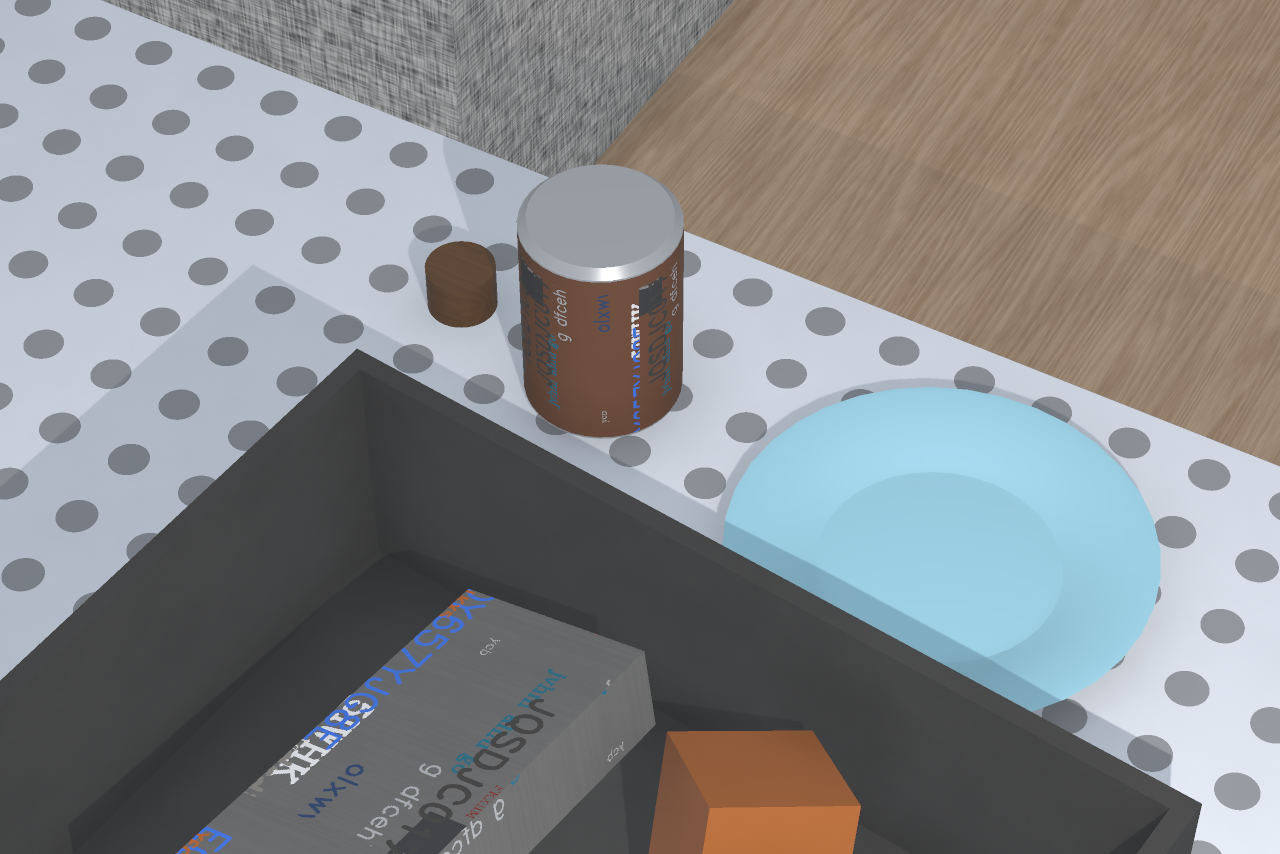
**Is the can located at (601, 300) more in the foreground than point (725, 782)? (yes/no)**
no

**camera to the cylinder located at (461, 284) distance pls**
1.4m

**Tell me how far it is between the plate located at (959, 534) and the can located at (601, 300).**
0.2m

**Point (560, 199) from the cylinder located at (461, 284), distance?**
0.1m

**What depth would a depth sensor at the camera report for the plate located at (959, 534)?**
1.4m

**How far is point (1186, 321) to point (696, 558)?**
1.2m

